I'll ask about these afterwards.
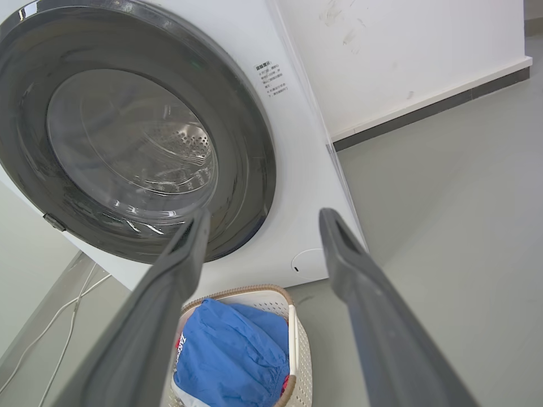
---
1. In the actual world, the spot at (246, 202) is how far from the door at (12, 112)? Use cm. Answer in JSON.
{"estimate_cm": 40.0}
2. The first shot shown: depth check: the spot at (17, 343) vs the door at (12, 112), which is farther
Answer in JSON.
{"estimate": "spot at (17, 343)"}
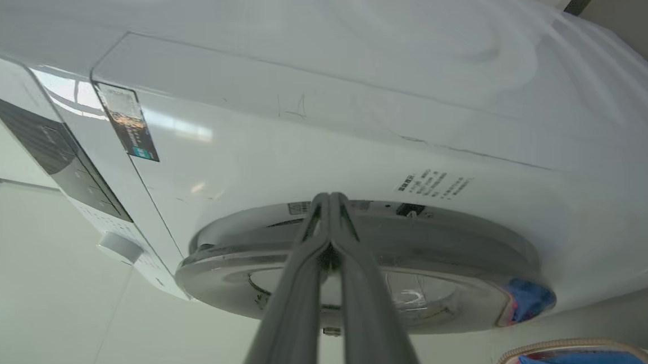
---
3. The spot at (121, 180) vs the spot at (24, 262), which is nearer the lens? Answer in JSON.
{"estimate": "spot at (121, 180)"}
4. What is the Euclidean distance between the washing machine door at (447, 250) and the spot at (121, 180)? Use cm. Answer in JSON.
{"estimate_cm": 27.3}
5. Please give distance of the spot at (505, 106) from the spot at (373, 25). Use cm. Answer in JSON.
{"estimate_cm": 14.6}
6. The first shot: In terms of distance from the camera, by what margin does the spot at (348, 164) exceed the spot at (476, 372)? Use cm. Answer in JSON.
{"estimate_cm": 57.8}
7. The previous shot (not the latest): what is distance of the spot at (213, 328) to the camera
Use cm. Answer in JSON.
{"estimate_cm": 56.4}
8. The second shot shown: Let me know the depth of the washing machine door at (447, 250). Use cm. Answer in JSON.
{"estimate_cm": 21.6}
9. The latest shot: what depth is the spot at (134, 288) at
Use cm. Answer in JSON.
{"estimate_cm": 92.9}
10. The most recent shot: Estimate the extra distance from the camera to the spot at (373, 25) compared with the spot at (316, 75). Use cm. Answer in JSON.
{"estimate_cm": 7.4}
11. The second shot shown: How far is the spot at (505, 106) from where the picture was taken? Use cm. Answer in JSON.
{"estimate_cm": 23.6}
